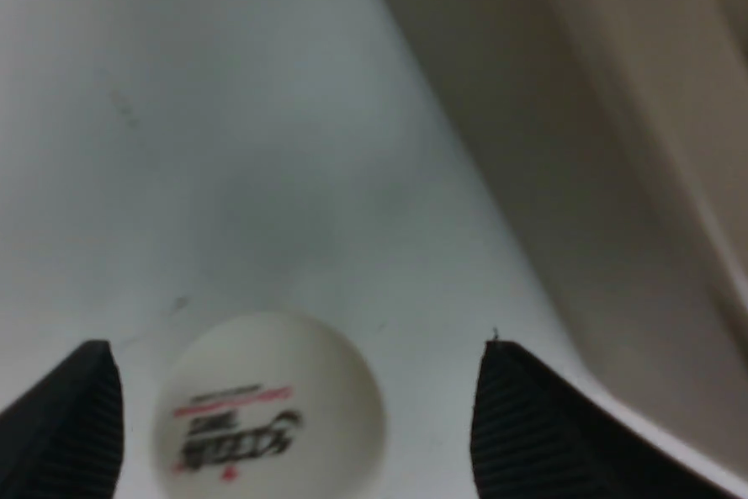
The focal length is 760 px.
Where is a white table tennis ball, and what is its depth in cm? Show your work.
Position in the image: (271, 416)
Endpoints: (158, 405), (382, 405)
Size in the image = 382 - 158 = 224 px
Physical size ~ 3.6 cm
Distance = focal length * physical size / size in the image = 760 * 3.6 / 224 = 12.2 cm
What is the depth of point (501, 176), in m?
0.160
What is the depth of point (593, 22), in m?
0.082
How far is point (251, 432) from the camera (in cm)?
11.1
